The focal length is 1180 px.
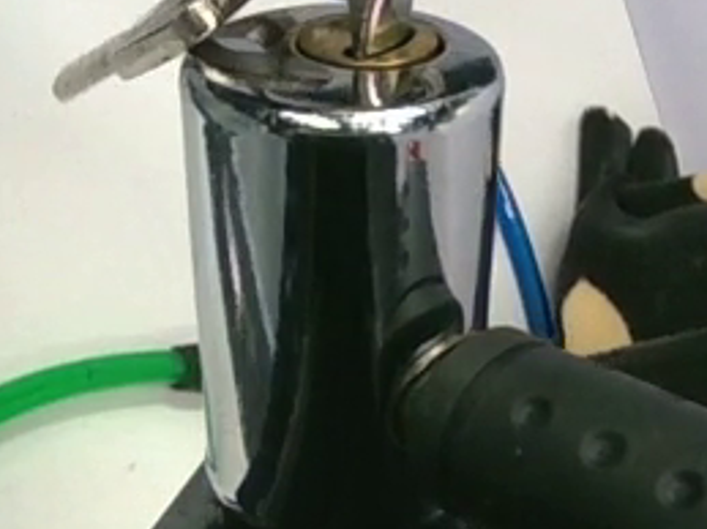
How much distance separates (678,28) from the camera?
824mm

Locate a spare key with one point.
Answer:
[154, 31]

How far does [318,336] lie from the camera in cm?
9.0

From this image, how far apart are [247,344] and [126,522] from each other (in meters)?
0.337

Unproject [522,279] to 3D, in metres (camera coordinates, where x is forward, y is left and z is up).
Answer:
(0.610, -0.088, -0.008)

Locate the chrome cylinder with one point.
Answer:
(334, 205)

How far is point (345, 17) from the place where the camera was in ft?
0.307

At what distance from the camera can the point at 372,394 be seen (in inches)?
3.65

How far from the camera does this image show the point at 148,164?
0.488 meters

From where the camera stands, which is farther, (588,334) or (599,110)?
(599,110)

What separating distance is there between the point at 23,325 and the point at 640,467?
367 millimetres

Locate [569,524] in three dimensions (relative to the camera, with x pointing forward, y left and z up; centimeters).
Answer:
(8.0, -1.5, -1.8)

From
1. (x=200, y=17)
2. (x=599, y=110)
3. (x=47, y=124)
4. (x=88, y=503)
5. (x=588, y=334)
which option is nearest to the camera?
(x=200, y=17)

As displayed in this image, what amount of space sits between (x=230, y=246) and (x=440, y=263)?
1.6cm

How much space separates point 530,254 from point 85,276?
0.856 feet

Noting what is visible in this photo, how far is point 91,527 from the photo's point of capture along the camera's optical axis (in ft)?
1.316

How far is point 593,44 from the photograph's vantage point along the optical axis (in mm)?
777

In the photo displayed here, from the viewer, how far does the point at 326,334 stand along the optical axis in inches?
3.53

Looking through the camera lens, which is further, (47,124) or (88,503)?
(47,124)
